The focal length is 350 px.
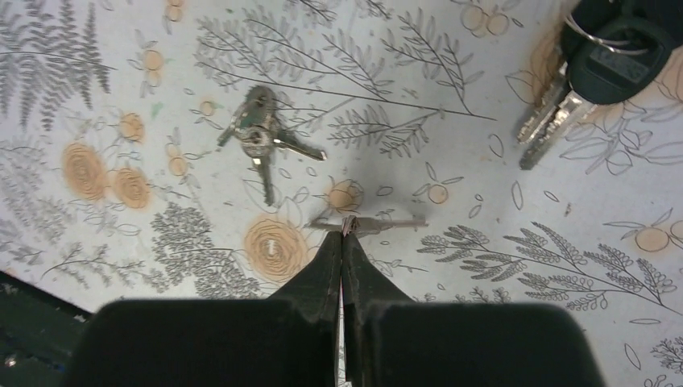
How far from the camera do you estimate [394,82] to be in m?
0.16

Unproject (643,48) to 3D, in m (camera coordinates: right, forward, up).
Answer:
(0.101, 0.117, 0.050)

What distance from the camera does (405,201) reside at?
6.77 inches

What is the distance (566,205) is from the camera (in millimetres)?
151

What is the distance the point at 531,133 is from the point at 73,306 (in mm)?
341

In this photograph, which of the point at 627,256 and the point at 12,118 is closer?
the point at 627,256

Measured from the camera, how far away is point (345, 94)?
168mm

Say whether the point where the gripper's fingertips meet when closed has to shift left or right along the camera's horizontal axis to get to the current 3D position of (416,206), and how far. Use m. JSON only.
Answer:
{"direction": "right", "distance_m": 0.036}

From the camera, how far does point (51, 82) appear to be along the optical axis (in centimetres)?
22.2

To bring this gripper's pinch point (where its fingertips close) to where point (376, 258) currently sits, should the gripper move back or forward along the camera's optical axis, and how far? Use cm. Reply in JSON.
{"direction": "forward", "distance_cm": 3.5}

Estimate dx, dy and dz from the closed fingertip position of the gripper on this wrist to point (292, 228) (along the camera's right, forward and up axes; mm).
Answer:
(-28, 45, 1)

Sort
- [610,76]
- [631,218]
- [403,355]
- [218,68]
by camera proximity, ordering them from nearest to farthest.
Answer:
[403,355] → [610,76] → [631,218] → [218,68]

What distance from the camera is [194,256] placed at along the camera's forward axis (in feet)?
0.73

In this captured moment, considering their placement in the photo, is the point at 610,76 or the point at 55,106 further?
the point at 55,106

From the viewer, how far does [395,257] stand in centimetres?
18.1

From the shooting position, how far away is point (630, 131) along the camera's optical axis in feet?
0.45

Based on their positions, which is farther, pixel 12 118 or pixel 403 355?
pixel 12 118

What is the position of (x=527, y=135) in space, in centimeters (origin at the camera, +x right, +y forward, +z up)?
(7.8, 14.7, 2.6)

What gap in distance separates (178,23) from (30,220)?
20.2 centimetres

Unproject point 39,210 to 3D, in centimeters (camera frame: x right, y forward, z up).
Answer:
(-22.7, 25.6, -1.0)

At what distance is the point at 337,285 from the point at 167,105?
0.547 feet

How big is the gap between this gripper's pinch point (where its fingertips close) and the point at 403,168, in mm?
47

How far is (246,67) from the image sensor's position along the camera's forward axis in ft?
0.59

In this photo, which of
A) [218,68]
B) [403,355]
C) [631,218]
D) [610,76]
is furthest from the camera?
[218,68]

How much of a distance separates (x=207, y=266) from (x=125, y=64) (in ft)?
0.42

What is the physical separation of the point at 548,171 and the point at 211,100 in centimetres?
17.1

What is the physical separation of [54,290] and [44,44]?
0.18 meters
